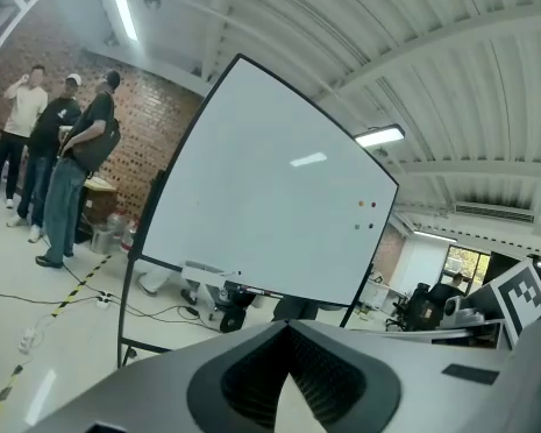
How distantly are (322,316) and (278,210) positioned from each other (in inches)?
102.45

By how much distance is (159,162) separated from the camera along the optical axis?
2.384 m

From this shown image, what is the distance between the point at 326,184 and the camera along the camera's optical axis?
822 mm

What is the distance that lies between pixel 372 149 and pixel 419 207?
2388 millimetres

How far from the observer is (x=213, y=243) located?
675 millimetres

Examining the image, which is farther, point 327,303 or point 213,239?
point 327,303

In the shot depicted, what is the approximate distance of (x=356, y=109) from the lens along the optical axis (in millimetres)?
2048

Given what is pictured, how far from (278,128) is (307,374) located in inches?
31.08

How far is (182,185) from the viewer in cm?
61.7

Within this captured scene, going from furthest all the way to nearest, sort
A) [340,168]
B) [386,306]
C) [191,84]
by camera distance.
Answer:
[386,306] → [191,84] → [340,168]

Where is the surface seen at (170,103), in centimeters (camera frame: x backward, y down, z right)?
(-231.6, -173.9, -154.6)

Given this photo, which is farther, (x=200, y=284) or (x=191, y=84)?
(x=191, y=84)

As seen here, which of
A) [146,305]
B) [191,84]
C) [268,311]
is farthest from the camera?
[191,84]

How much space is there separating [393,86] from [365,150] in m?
1.398

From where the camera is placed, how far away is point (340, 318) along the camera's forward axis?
2668 millimetres

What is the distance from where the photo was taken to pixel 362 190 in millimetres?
914

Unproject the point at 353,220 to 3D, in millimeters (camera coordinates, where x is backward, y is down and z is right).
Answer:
(-911, 18, 458)

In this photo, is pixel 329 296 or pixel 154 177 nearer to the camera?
pixel 329 296

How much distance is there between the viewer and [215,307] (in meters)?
1.671

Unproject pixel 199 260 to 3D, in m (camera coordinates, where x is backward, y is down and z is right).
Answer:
(-0.661, 0.168, -0.281)

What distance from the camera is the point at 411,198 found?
3.376 metres

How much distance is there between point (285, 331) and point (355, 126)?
292.4 centimetres

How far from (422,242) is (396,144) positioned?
12.252 feet
